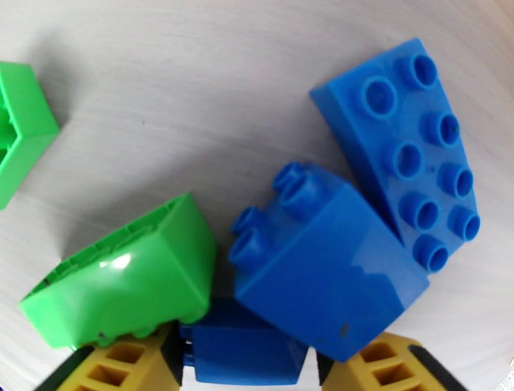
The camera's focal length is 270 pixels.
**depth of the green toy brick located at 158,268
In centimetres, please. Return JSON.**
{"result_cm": 4.7}

